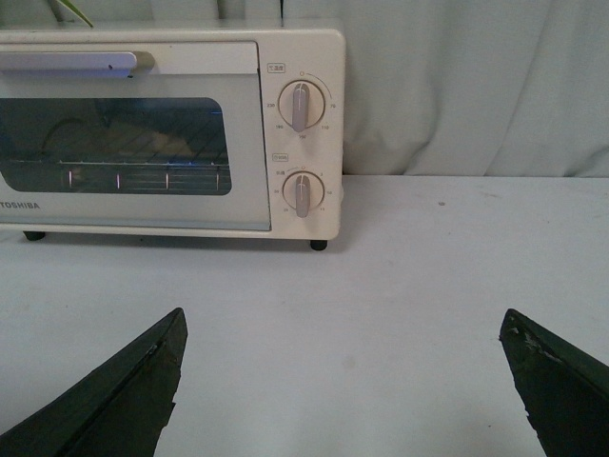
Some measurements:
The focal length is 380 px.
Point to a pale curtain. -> x=476, y=86
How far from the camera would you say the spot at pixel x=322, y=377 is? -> approximately 0.263 m
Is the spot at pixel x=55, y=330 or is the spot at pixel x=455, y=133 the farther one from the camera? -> the spot at pixel x=455, y=133
